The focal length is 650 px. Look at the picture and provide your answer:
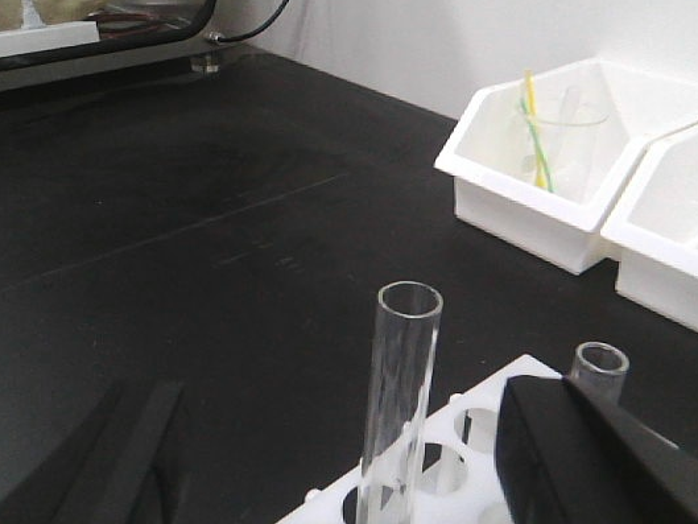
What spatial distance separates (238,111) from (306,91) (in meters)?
0.138

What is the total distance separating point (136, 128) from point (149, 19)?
9.93 inches

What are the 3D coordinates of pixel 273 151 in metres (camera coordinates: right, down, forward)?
(-0.089, -0.132, 0.772)

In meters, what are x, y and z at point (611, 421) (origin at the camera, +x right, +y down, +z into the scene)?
(0.036, 0.022, 0.092)

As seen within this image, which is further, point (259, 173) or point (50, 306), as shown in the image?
point (259, 173)

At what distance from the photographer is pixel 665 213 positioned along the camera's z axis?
1.631 ft

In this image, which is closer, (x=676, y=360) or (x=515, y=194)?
(x=676, y=360)

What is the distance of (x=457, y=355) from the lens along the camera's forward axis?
0.462 meters

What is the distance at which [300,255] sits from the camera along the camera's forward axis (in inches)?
22.39

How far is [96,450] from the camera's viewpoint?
0.299 ft

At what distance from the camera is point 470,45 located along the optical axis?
0.796 m

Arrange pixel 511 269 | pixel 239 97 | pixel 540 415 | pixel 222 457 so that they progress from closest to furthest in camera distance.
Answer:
pixel 540 415
pixel 222 457
pixel 511 269
pixel 239 97

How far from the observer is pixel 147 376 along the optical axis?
42.5 centimetres

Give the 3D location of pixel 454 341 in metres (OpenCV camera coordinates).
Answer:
(0.076, 0.057, 0.474)

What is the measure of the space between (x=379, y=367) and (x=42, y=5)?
3.176 feet

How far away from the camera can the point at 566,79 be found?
2.122 ft

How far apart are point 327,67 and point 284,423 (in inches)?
28.44

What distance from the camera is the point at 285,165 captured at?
0.739m

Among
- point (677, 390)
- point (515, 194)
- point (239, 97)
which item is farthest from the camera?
point (239, 97)

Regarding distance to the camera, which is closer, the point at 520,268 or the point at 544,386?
the point at 544,386

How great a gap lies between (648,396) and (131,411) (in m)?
0.410

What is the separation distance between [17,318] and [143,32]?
565 millimetres

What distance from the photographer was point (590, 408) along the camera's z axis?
98 mm
